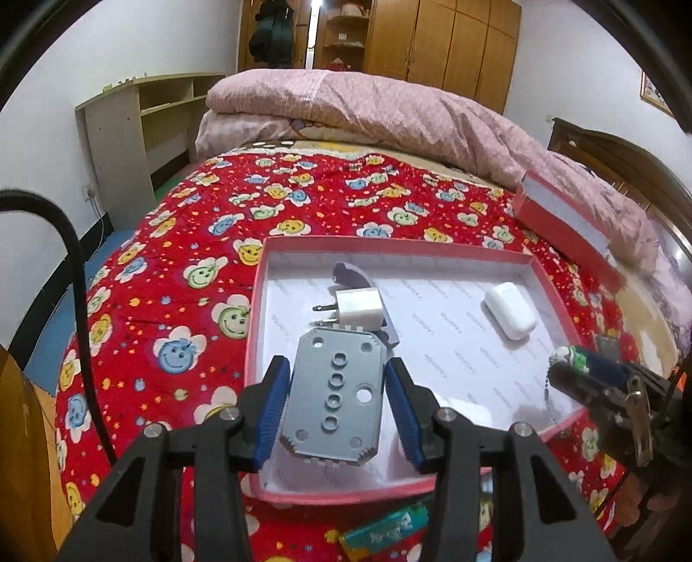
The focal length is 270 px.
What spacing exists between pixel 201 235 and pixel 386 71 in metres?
2.780

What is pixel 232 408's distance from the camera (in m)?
0.078

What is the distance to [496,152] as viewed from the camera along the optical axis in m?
0.552

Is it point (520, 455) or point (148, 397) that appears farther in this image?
point (148, 397)

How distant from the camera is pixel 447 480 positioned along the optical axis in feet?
0.162

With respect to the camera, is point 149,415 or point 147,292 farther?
point 147,292

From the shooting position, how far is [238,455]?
6.4cm

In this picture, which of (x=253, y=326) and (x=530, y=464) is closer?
(x=530, y=464)

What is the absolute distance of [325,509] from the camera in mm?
116

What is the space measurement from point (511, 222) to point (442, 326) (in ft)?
1.057

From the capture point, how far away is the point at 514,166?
55.6 cm

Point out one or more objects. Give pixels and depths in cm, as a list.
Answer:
- white charger plug [359,309]: 16.7 cm
- grey plate [335,396]: 11.0 cm
- red tray [559,305]: 19.7 cm

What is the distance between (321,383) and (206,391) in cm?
8.6

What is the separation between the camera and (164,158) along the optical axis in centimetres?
137.2

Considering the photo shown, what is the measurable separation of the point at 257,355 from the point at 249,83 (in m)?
0.715

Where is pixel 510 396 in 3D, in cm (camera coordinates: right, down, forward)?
(13.8, 7.9, 16.5)

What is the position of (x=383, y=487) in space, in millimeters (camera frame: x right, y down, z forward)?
(29, 113, 125)

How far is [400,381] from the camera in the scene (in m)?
0.098
